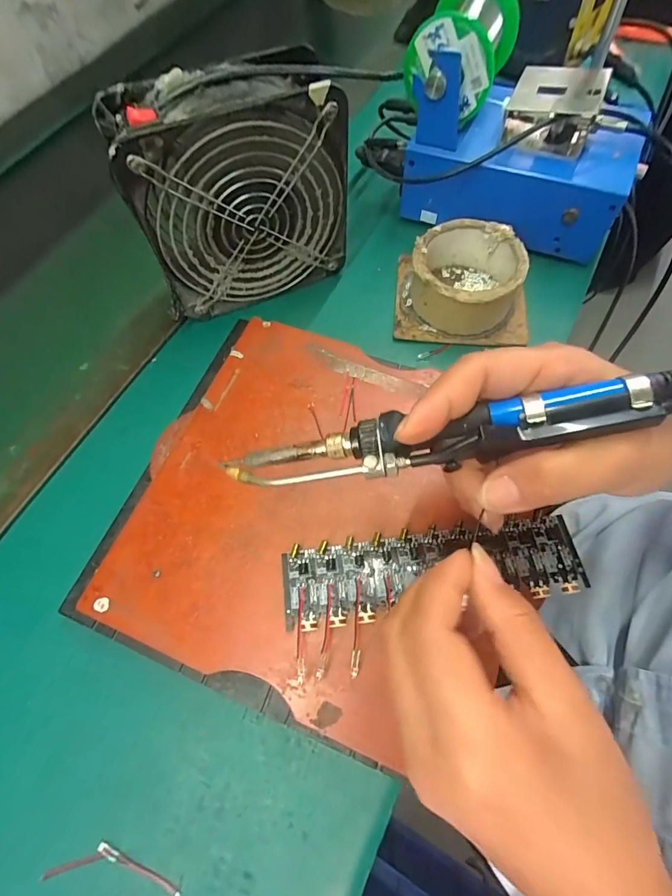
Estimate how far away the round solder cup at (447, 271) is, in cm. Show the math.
Endpoints: (410, 278), (526, 278)
Real size ≈ 9.5 cm
Apparent size = 526 - 410 = 116 px
Focal length ≈ 410 px
Depth = focal length * real size / apparent size = 410 * 9.5 / 116 = 33.6 cm
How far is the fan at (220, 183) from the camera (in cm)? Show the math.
Endpoints: (205, 67), (274, 296)
Real size ≈ 18.0 cm
Apparent size = sqrt((274 - 205)^2 + (296 - 67)^2) = 239 px
Depth = focal length * real size / apparent size = 410 * 18.0 / 239 = 30.9 cm
